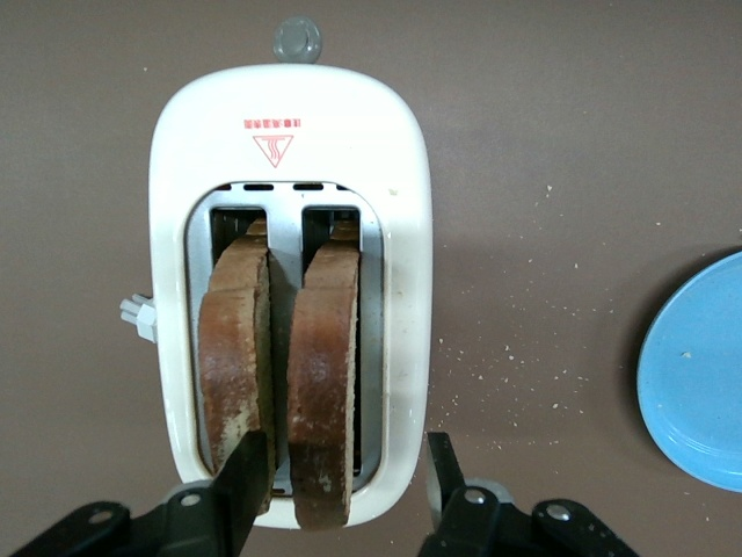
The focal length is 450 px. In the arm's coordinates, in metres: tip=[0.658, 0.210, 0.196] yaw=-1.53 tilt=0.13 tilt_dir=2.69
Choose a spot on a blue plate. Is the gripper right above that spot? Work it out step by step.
Blue plate: pixel (691, 351)
Spot straight below the gripper: (346, 453)
Error right in the image ~ 0.247 m
Error up in the image ~ -0.034 m (measured parallel to the ground, though from here the point appears above the landing spot)
Image right, in the arm's axes = (cos(yaw), sin(yaw)) = (cos(-1.53), sin(-1.53)) = (0.041, -0.999)
Image up, in the arm's axes = (-sin(yaw), cos(yaw)) = (0.999, 0.041)
Move = error right * image right + error up * image up = 0.247 * (0.041, -0.999) + (-0.034) * (0.999, 0.041) = (-0.024, -0.248) m
Target = tip + move = (0.658, 0.210) + (-0.024, -0.248) = (0.634, -0.038) m
Length of the move = sqrt((-0.024)**2 + (-0.248)**2) = 0.249 m
Lined up (within 0.02 m)? 0.249 >= 0.02, so no
